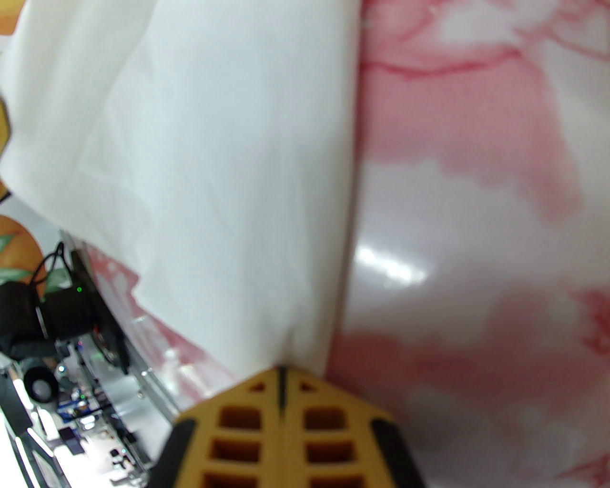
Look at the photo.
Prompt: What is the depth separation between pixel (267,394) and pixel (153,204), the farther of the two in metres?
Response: Measured from the camera, pixel (153,204) sits behind pixel (267,394) by 0.050 m.

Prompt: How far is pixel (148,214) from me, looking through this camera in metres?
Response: The distance from the camera to pixel (148,214) is 0.129 m.

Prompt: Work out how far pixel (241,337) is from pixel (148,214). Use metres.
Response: Pixel (241,337) and pixel (148,214) sit about 0.069 m from each other.

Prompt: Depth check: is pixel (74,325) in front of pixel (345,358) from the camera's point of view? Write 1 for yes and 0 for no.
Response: 0

